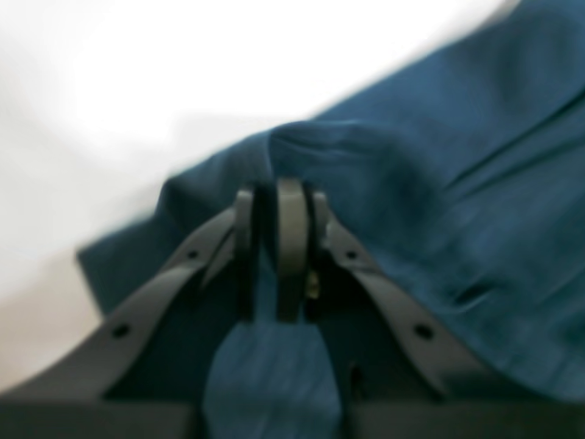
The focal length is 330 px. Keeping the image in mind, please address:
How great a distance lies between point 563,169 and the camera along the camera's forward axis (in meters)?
0.159

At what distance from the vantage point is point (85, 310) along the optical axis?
16.6cm

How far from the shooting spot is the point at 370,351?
7.0cm

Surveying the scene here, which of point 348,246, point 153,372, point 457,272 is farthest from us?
point 457,272

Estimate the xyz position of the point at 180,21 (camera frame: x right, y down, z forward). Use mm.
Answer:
(-55, -98, 161)

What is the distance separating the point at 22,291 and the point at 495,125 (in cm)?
25.1

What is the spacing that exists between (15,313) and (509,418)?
0.707ft

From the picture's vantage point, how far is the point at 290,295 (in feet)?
0.307

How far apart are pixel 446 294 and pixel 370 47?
4.81 inches

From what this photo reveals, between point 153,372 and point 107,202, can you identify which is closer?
point 153,372

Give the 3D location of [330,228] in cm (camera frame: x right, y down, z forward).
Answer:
(1.1, 0.3, 9.4)

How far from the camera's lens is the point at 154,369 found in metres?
0.058

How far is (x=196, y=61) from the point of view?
0.533 feet

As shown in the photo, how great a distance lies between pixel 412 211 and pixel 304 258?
0.084 meters

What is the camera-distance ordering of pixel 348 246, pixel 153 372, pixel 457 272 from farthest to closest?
pixel 457 272, pixel 348 246, pixel 153 372

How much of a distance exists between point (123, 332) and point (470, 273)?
14.7 centimetres

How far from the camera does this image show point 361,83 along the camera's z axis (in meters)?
0.161

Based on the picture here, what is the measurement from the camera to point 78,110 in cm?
16.3

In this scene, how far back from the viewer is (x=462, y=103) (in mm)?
158

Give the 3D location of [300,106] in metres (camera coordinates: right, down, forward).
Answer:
(0.003, -0.056, 0.165)

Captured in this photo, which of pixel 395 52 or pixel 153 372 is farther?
pixel 395 52

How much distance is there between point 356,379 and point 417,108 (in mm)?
126
